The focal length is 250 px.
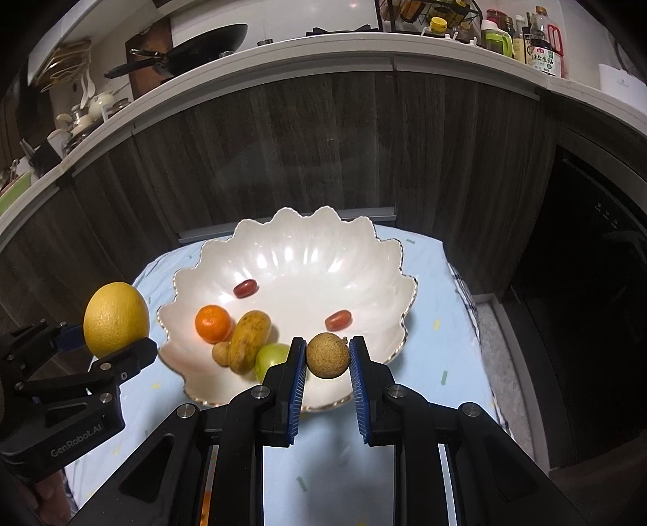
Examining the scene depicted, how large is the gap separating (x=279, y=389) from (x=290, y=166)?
1.603 feet

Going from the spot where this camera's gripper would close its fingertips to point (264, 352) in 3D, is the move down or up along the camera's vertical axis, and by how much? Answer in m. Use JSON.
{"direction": "down", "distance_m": 0.030}

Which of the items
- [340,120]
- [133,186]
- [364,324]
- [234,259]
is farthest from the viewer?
[133,186]

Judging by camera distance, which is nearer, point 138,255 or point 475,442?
point 475,442

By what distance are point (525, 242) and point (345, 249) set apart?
57.5 centimetres

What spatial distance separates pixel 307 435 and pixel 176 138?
0.590 meters

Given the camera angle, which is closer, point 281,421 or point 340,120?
point 281,421

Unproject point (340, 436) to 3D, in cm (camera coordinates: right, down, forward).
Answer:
(1.2, 14.3, 19.4)

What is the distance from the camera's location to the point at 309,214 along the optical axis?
559mm

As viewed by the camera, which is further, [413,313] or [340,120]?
[340,120]

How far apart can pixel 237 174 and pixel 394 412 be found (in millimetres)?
546

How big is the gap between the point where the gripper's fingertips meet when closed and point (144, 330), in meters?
0.122

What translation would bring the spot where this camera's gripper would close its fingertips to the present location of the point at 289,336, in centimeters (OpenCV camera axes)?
(-4.4, 2.9, 14.6)

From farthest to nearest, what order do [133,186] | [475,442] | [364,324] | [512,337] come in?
[512,337]
[133,186]
[364,324]
[475,442]

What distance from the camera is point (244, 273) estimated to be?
0.342 metres

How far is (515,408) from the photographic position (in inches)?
21.02

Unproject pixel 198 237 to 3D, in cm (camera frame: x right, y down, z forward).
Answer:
(-34.5, -10.9, 59.9)

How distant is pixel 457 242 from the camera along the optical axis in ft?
1.976

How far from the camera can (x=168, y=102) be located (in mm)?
344

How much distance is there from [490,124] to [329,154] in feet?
1.183

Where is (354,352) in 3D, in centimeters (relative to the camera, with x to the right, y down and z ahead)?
(1.1, 3.2, 10.3)

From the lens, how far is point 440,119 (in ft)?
1.260

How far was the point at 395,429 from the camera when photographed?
0.061 m

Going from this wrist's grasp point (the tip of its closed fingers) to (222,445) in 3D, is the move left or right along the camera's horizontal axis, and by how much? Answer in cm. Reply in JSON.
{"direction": "left", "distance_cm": 2.8}

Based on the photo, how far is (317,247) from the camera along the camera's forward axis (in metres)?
0.342

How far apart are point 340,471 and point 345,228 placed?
281 mm

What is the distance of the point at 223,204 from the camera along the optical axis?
54.3 cm
